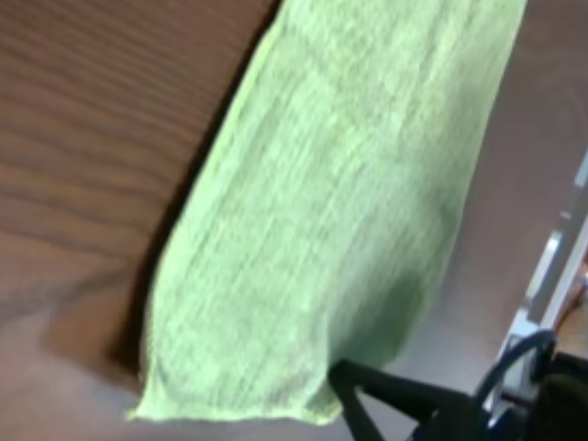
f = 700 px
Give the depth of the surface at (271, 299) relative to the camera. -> ~333 mm
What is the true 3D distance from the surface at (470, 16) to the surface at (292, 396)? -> ~234 mm
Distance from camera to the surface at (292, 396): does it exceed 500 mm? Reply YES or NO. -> NO
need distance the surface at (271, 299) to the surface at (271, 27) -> ~135 mm
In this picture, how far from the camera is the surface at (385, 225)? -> ~414 mm
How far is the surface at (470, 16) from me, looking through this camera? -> ~399 mm
